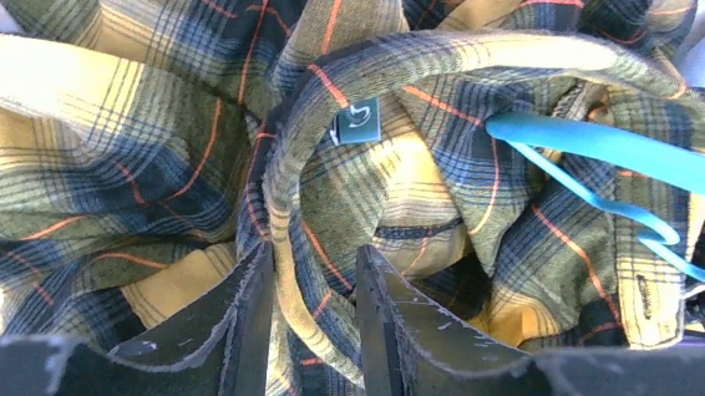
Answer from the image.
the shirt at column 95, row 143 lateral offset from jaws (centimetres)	left: 9
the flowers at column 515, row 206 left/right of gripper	not in view
